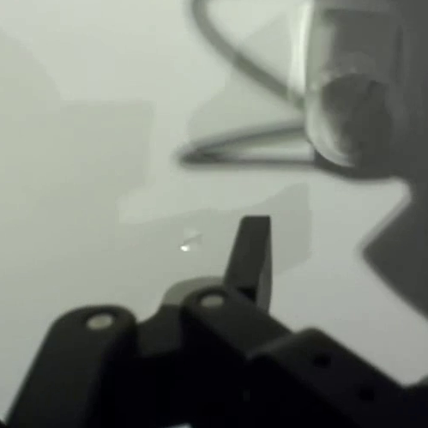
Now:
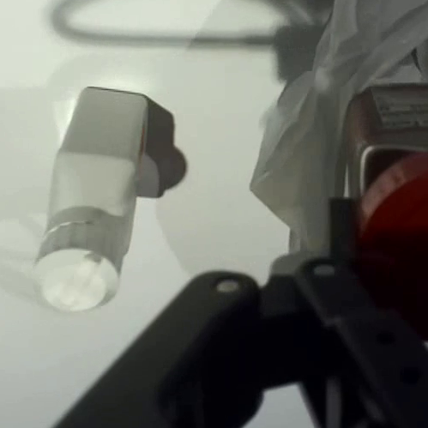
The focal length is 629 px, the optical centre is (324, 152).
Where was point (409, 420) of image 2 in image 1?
on the gripper
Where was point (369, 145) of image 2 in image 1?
moved
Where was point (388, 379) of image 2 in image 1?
on the gripper
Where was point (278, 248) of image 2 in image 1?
out of view
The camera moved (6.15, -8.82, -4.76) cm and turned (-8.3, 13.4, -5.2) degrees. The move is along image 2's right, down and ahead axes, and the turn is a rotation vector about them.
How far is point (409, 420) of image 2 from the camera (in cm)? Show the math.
In image 1: it moves with the camera, so can't triangulate
Depth ≈ 7.8 cm
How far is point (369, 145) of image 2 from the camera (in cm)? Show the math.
In image 1: it moved, so can't triangulate
Depth ≈ 16.4 cm
